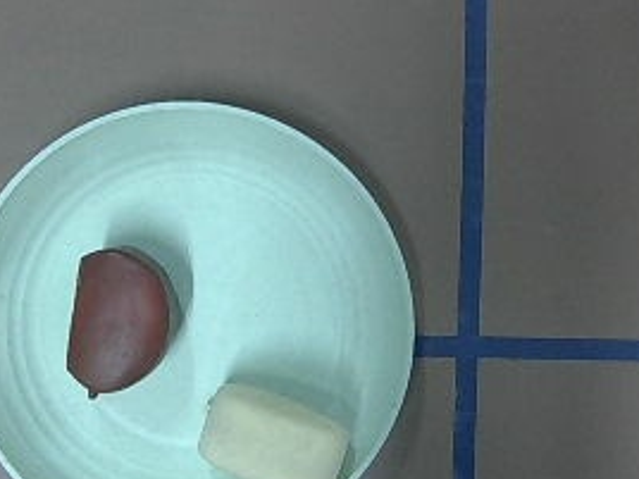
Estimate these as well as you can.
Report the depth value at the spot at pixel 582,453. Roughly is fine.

About 0.51m

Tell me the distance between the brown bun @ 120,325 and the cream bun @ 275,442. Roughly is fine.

About 0.08m

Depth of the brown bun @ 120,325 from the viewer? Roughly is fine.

About 0.47m

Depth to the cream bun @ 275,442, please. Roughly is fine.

About 0.46m

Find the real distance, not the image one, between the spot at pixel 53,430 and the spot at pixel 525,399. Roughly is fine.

About 0.22m

